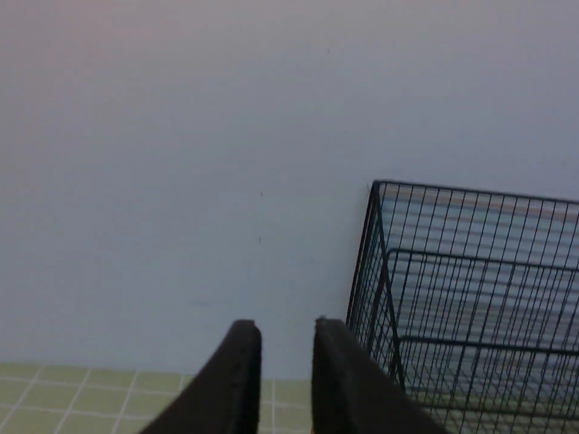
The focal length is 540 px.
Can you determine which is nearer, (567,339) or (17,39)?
(17,39)

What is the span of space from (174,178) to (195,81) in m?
0.09

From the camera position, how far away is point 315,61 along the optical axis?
0.48m

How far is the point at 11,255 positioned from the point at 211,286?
0.19 meters

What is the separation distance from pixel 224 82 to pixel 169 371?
30.2cm

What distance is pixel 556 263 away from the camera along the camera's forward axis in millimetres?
560

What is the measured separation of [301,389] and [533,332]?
0.25 meters

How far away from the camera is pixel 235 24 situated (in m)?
0.47

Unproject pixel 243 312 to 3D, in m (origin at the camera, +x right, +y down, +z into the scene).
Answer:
(-0.047, 0.098, 0.554)

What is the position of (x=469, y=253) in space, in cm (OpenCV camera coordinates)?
(18.0, 3.7, 55.0)

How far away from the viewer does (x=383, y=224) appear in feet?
1.75

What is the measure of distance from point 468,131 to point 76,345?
43.9cm

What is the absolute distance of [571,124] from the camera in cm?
51.4

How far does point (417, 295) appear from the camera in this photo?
0.56m

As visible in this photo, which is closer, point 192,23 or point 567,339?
point 192,23

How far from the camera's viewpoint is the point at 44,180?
49.7 cm

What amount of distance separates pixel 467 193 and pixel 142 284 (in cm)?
32.9

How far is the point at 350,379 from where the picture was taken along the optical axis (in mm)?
87

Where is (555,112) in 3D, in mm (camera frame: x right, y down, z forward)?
(244, -96, 509)

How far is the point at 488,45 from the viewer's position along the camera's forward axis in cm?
48.5
